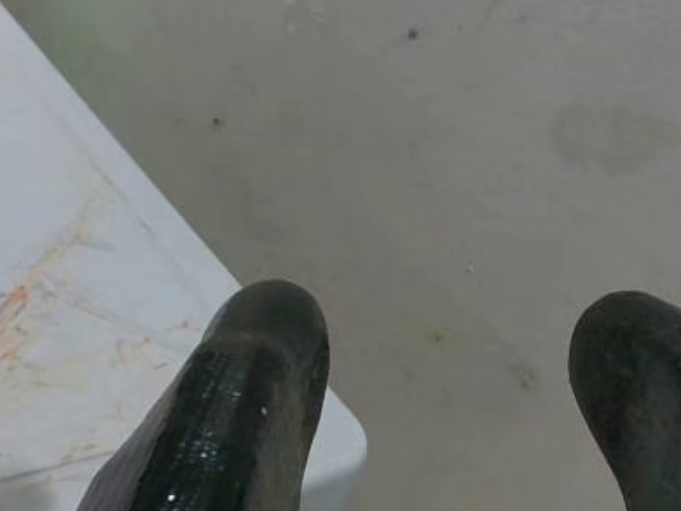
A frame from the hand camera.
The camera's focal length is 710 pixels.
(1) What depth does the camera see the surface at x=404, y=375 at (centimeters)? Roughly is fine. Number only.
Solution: 55
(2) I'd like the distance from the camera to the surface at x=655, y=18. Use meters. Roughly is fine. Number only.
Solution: 0.39
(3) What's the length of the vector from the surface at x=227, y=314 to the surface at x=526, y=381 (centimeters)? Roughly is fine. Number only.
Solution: 41
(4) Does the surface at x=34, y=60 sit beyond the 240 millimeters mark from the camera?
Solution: yes
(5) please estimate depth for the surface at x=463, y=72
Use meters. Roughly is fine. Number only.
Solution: 0.49
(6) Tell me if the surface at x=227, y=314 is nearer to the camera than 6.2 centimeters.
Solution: no
